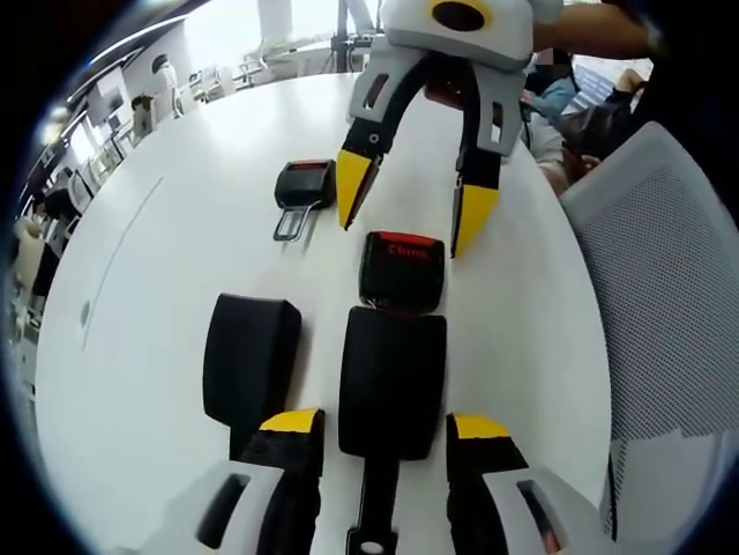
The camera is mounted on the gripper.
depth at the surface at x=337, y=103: 0.296 m
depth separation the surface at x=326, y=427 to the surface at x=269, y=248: 0.049 m
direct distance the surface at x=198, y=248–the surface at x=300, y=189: 0.109 m
